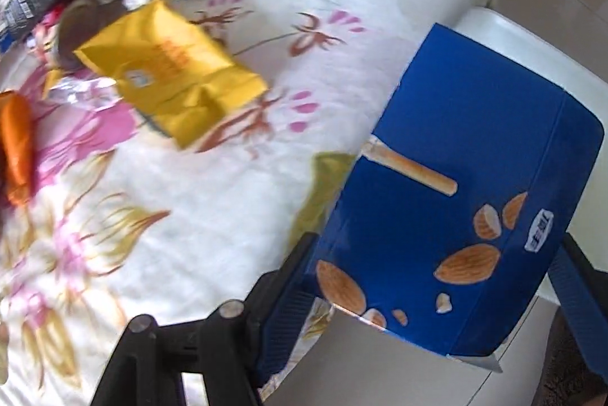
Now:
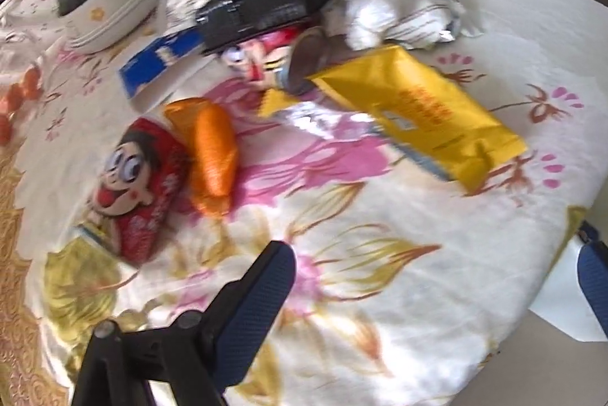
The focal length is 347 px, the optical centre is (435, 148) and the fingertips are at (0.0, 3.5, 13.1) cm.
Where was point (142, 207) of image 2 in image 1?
out of view
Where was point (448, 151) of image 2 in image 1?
[172, 104]
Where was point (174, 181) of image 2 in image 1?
out of view
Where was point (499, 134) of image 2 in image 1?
[230, 76]
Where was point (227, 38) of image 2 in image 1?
[23, 27]
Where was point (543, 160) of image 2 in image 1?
[294, 100]
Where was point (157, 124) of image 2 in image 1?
out of view
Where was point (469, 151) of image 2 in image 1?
[191, 101]
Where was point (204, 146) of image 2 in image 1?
[8, 136]
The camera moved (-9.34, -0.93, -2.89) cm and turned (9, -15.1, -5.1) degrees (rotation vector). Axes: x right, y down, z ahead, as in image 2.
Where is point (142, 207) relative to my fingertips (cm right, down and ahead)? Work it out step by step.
Match in image 1: out of view, so can't triangulate
Depth by eye ≈ 14.0 cm
Right of the camera ≈ -16.4 cm
Down from the camera ≈ 3.3 cm
From the fingertips = (right, down, depth) − fingertips = (-16.4, 3.3, 14.0) − (0.0, 3.5, 13.1) = (-16.4, -0.2, 0.9) cm
Between the fingers? no
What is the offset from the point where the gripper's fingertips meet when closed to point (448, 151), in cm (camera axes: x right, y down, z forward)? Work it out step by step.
Match in image 1: (172, 104)
Lens distortion: too large to triangulate
Depth by eye ≈ 18.8 cm
Right of the camera = (x − centre x) × depth ÷ focal length = (448 − 435) × 18.8 ÷ 347 = 0.7 cm
Down from the camera = (y − centre y) × depth ÷ focal length = (151 − 148) × 18.8 ÷ 347 = 0.2 cm
From the fingertips = (right, down, depth) − fingertips = (0.7, 0.2, 18.8) − (0.0, 3.5, 13.1) = (0.7, -3.3, 5.7) cm
Between the fingers? no
